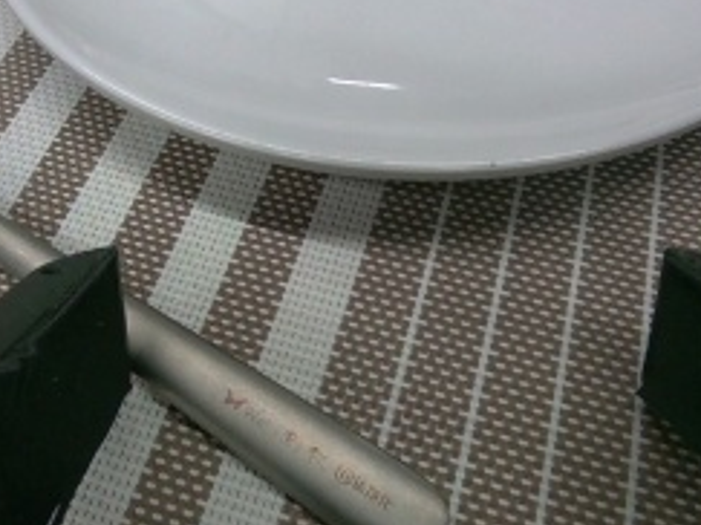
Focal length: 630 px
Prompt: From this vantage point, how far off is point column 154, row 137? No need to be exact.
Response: 13 cm

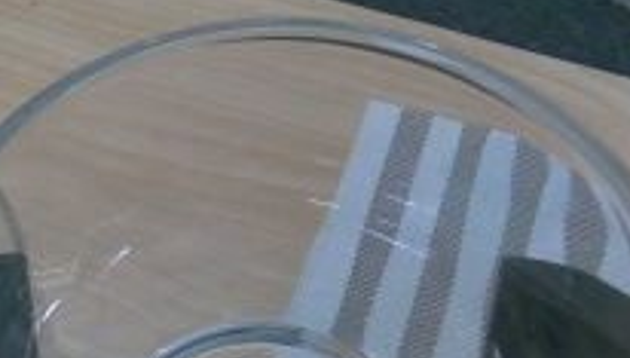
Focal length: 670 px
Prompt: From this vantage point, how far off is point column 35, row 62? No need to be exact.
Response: 27 cm

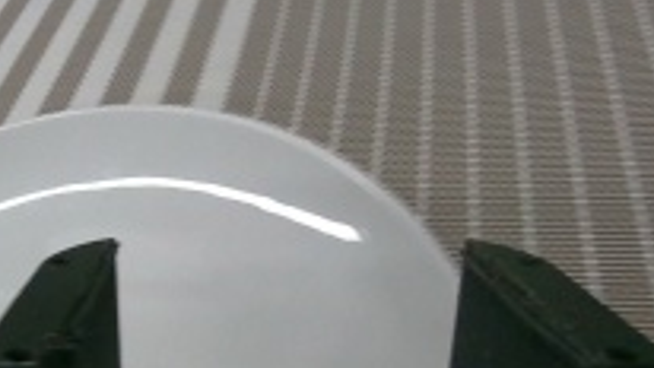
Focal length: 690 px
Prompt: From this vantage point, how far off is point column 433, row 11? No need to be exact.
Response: 25 cm

